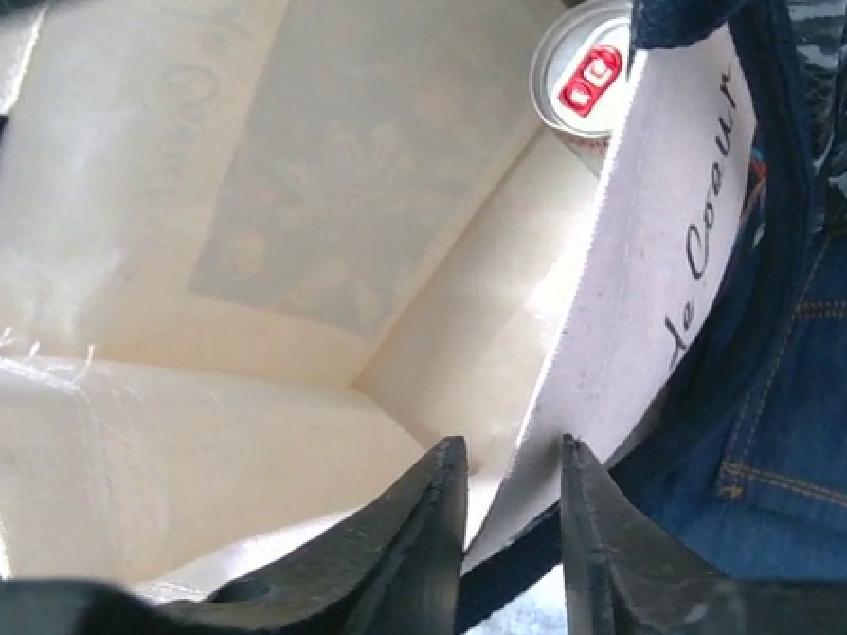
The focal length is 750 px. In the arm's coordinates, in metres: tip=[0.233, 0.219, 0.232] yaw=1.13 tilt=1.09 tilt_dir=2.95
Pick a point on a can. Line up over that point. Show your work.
Can: pixel (580, 63)
Where the gripper would land: (722, 467)
Gap right in the picture ≈ -0.020 m
Gap up in the picture ≈ 0.138 m
Picture right, in the arm's axes = (cos(yaw), sin(yaw)) = (cos(1.13), sin(1.13)) = (0.427, 0.904)
Picture up, in the arm's axes = (-sin(yaw), cos(yaw)) = (-0.904, 0.427)
Move = gap right × picture right + gap up × picture up = -0.020 × (0.427, 0.904) + 0.138 × (-0.904, 0.427) = (-0.133, 0.041) m
New position = tip + move = (0.233, 0.219) + (-0.133, 0.041) = (0.100, 0.260) m
Distance to move = √((-0.133)² + 0.041²) = 0.139 m
Lined up before moving (within 0.02 m)? 0.139 ≥ 0.02, so no
